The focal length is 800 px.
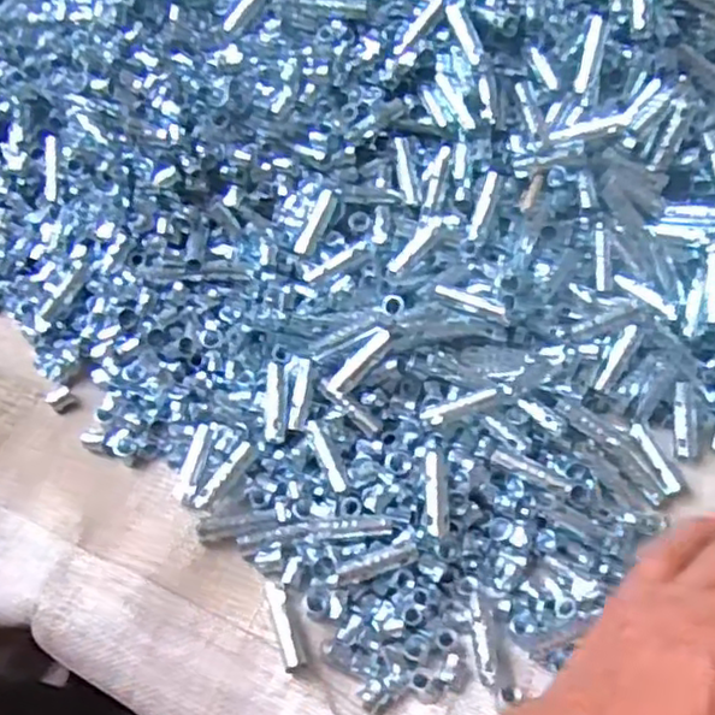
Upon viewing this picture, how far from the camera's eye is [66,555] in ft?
1.246

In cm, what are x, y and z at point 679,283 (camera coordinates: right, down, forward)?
(17.7, -4.1, 43.7)

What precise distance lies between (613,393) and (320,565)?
0.595ft

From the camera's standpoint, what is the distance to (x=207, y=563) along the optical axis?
1.236 feet

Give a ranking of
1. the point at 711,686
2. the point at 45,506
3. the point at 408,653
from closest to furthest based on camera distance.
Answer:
the point at 711,686 → the point at 408,653 → the point at 45,506

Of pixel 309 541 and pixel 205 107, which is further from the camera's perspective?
pixel 205 107

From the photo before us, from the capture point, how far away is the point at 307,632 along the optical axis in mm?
361

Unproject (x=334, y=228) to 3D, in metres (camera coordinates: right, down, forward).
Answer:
(-0.014, -0.075, 0.463)

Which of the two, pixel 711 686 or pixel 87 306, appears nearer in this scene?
pixel 711 686

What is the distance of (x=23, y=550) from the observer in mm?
381

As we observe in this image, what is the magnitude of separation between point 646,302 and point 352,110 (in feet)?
0.650

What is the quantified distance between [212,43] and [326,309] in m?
0.179

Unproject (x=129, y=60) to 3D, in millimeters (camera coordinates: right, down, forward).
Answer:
(-133, -173, 465)

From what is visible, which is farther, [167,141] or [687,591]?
[167,141]

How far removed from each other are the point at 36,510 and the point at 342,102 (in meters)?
0.277

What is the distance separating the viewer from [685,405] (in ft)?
1.353

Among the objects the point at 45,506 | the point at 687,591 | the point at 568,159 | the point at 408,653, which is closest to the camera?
the point at 687,591

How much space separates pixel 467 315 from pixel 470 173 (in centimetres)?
8.5

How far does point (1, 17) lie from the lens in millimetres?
496

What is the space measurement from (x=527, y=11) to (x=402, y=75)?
3.00 inches

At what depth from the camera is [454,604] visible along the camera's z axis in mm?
365

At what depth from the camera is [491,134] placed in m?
0.458

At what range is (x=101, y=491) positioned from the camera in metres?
0.406
